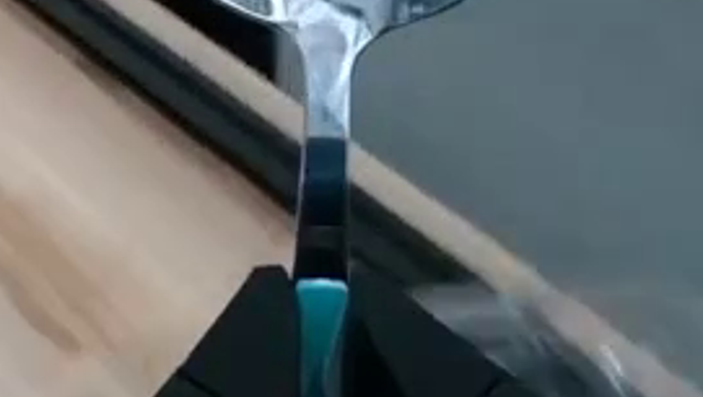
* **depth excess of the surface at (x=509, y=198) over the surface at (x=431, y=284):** 1039 mm
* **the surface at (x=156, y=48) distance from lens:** 377 mm
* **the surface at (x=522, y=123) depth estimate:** 1457 mm
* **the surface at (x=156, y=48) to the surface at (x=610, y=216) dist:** 1106 mm
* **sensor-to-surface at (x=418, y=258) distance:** 334 mm
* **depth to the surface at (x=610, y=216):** 1367 mm
